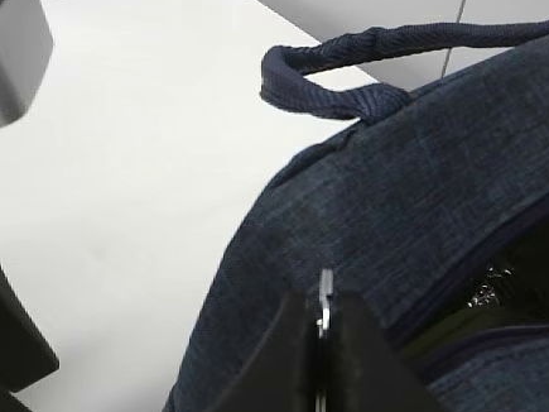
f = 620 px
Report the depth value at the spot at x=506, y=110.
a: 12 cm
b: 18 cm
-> b
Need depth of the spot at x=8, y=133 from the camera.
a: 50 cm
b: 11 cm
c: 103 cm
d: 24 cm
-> a
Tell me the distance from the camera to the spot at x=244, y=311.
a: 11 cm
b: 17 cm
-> b
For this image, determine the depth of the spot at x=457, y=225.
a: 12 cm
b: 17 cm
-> b
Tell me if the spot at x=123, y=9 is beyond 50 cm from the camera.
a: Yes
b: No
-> a
